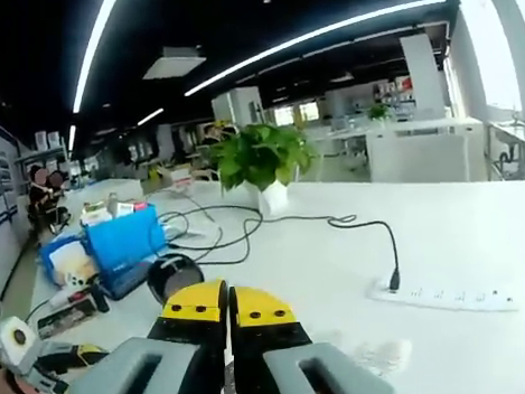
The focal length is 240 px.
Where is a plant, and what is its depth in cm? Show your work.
Pixel: (263, 155)
Edges: (219, 166), (308, 145)
Size in the image = √((308 − 219)² + (166 − 145)²) = 91 px
Physical size ≈ 29.7 cm
Depth = focal length × physical size / size in the image = 240 × 29.7 / 91 = 78.3 cm
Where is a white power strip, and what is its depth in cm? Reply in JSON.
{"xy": [424, 292], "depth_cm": 25.4}
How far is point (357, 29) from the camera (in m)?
3.528
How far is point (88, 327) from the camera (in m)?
0.327
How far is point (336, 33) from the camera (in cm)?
371.6
